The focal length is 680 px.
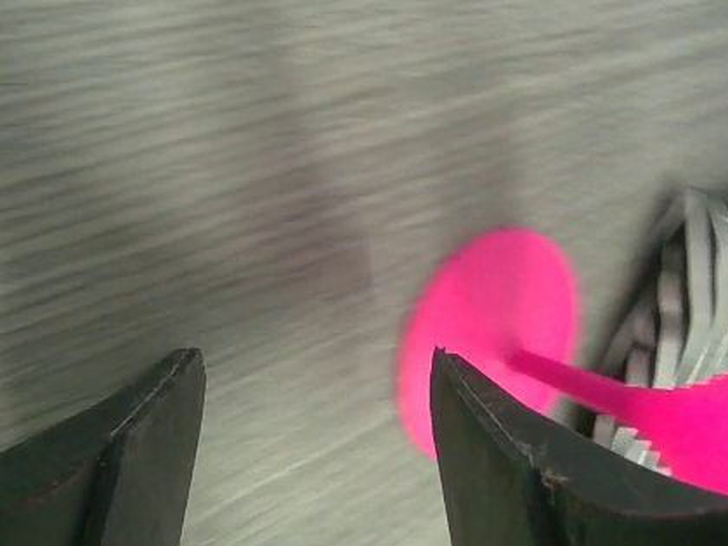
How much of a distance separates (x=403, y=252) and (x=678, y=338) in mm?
112

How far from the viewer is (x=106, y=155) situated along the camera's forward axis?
0.422 feet

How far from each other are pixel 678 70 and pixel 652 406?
0.13 m

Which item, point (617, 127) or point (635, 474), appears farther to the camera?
point (617, 127)

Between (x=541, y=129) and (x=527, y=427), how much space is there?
0.12 m

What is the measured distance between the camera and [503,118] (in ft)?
0.63

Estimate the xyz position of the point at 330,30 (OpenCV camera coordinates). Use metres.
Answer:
(-0.008, -0.054, 0.153)

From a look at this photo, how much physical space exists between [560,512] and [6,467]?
0.07m

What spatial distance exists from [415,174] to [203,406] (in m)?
0.08

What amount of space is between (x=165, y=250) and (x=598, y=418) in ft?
0.55

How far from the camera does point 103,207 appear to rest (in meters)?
0.13

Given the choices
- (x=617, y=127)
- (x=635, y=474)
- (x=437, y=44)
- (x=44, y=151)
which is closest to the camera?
(x=635, y=474)

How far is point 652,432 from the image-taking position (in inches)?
6.36

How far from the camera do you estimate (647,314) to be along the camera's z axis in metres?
0.24

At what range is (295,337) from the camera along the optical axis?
6.48 inches

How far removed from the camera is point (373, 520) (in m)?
0.19

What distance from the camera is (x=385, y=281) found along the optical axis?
178 mm

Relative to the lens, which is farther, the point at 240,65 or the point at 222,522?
the point at 222,522

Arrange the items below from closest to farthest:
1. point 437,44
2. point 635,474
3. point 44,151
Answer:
point 635,474 < point 44,151 < point 437,44

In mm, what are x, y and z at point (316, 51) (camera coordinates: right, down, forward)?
(-11, -49, 152)

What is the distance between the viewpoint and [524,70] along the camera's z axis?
19.2 cm

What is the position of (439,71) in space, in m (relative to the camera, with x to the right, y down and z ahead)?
(0.019, -0.051, 0.174)

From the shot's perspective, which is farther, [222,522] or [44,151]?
[222,522]
